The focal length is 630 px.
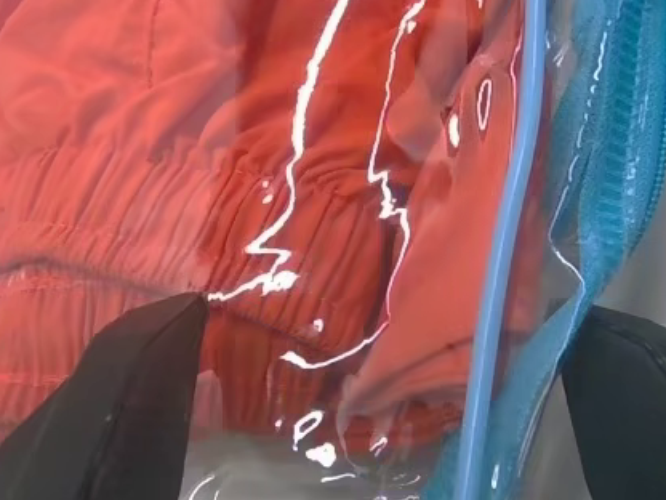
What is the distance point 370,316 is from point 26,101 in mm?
81

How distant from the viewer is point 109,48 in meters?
0.12

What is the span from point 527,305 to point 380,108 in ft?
0.14

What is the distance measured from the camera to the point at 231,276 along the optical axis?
10.5 centimetres

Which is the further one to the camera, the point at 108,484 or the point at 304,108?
the point at 304,108

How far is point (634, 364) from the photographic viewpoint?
0.07 metres

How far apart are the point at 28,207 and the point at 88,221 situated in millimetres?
13

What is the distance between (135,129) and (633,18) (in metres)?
0.09

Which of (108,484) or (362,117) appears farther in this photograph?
(362,117)

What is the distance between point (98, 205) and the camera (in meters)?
0.12

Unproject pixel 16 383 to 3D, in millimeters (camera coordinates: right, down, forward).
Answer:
(-55, 23, 108)

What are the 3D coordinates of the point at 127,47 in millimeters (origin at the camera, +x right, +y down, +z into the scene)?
(-39, -39, 121)

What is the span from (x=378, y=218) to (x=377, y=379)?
0.03 metres

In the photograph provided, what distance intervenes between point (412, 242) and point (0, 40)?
0.10m

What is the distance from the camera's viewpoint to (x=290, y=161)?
11.0cm

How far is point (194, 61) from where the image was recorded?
117 millimetres

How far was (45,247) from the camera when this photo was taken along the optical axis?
0.372 feet

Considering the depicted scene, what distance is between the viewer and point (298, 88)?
4.49 inches

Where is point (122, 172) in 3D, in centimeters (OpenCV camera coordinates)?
(-3.8, -1.4, 11.5)

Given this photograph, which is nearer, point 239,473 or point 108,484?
point 108,484

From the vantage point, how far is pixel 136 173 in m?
0.12
